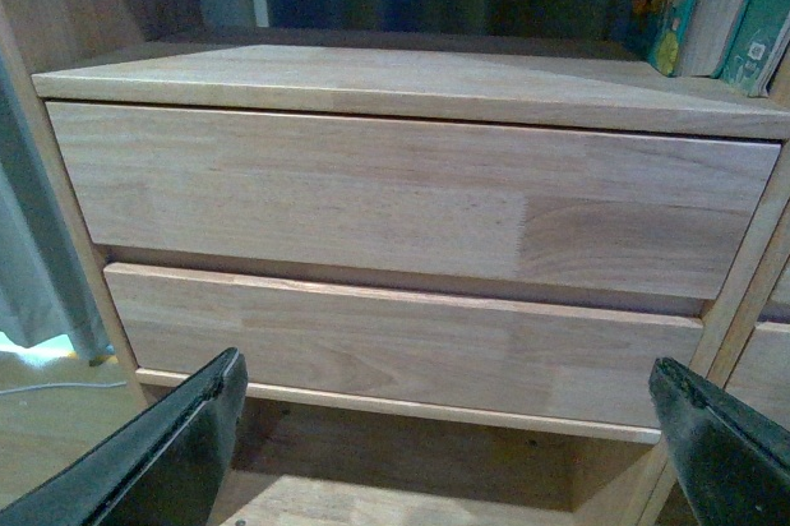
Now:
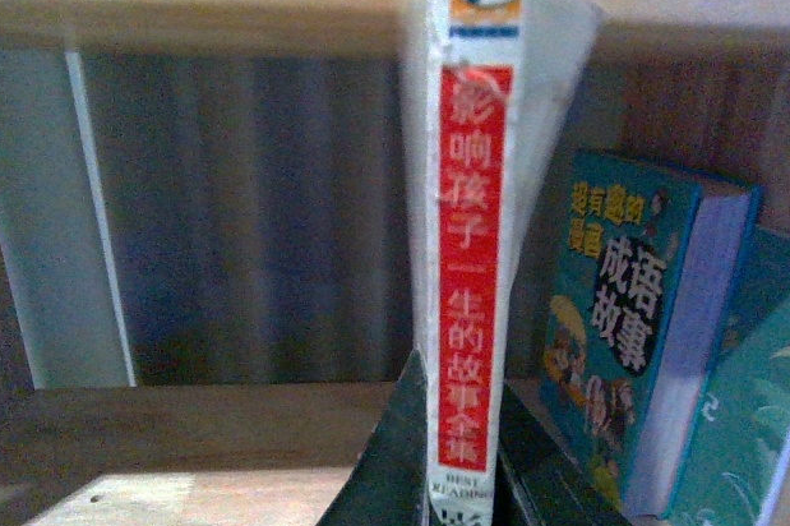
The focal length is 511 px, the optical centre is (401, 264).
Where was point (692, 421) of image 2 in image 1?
out of view
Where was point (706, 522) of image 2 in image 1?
[753, 44]
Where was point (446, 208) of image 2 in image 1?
moved
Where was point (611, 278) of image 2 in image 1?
out of view
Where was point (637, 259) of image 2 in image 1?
out of view
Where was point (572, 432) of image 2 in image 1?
[647, 38]
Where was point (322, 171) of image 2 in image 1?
out of view
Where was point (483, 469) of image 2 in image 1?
moved
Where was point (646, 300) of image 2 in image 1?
out of view
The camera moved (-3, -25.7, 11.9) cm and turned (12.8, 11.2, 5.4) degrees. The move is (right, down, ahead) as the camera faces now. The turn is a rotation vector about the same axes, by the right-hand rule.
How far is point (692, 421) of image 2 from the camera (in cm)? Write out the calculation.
In image 1: out of view, so can't triangulate
Estimated depth ≈ 33.3 cm
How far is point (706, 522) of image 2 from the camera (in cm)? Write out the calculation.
In image 1: (753, 44)
Lens distortion: small
With the camera's turn undone = (753, 44) rotated by (-12.8, -11.2, -5.4) degrees = (591, 162)
Parallax in y = 162 − 522 = -360 px
Pixels from centre = 162 − 264 = -102 px
Depth = (focal length × move down − pixels from centre × move ahead) ÷ parallax = (511 × (-25.7) − (-102) × 11.9) ÷ (-360) = (-13132.7 − (-1213.8)) ÷ (-360) = -11918.9 ÷ (-360) = 33.1 cm
